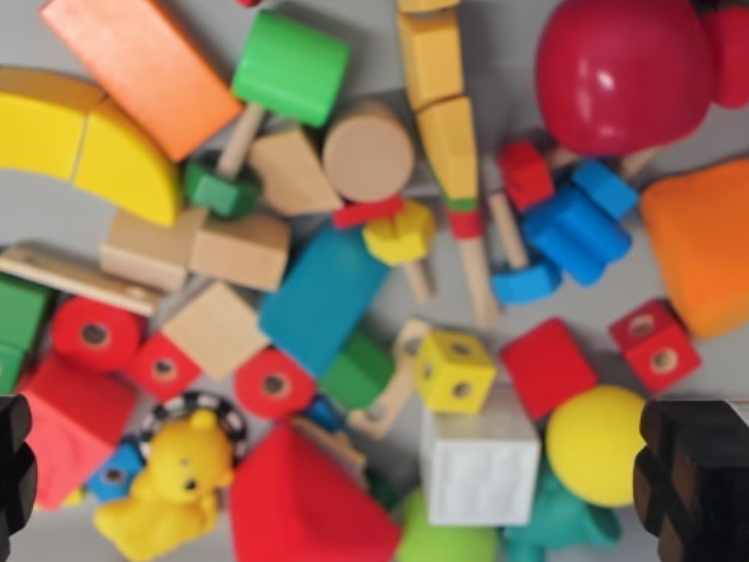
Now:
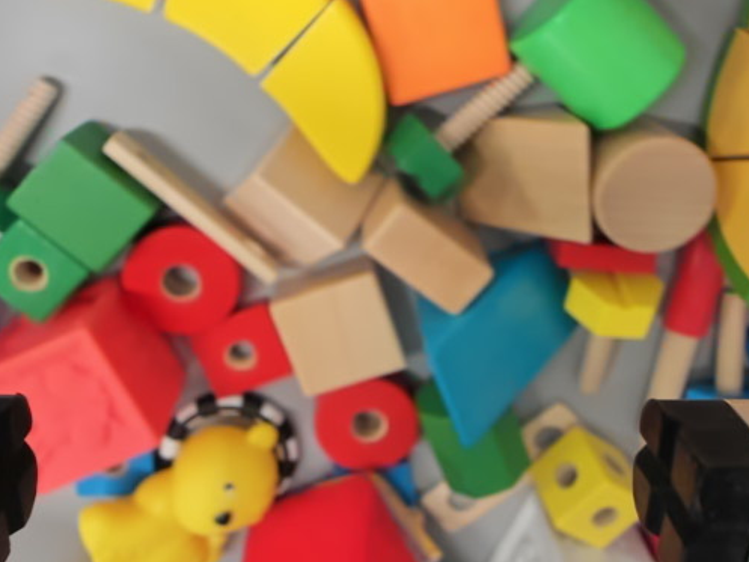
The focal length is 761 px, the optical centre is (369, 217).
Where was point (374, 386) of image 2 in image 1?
[264, 357]
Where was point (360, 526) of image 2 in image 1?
[285, 458]
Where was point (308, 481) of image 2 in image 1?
[257, 439]
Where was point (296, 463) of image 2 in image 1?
[243, 429]
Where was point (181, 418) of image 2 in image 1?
[145, 426]
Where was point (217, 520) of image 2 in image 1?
[187, 488]
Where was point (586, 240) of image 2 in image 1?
[341, 206]
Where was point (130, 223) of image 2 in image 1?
[33, 311]
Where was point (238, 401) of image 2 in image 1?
[180, 401]
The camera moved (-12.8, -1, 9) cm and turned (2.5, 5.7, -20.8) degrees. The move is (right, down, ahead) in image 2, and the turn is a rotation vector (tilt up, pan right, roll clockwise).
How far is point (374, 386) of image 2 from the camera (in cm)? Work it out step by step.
In image 1: (264, 357)
Lens distortion: small
Corrected for the turn = (264, 357) rotated by (-2.5, -5.7, 20.8) degrees = (135, 333)
Disparity in x = 135 - 374 = -239 px
Pixels from centre = 135 - 369 = -234 px
Depth = (focal length * move right - pixels from centre * move ahead) / disparity = (761 * (-12.8) - (-234) * 9) / (-239) = (-9740.8 - (-2106)) / (-239) = -7634.8 / (-239) = 31.9 cm
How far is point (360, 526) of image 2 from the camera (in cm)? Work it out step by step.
In image 1: (285, 458)
Lens distortion: small
Corrected for the turn = (285, 458) rotated by (-2.5, -5.7, 20.8) degrees = (117, 439)
Disparity in x = 117 - 360 = -243 px
Pixels from centre = 117 - 369 = -252 px
Depth = (focal length * move right - pixels from centre * move ahead) / disparity = (761 * (-12.8) - (-252) * 9) / (-243) = (-9740.8 - (-2268)) / (-243) = -7472.8 / (-243) = 30.8 cm
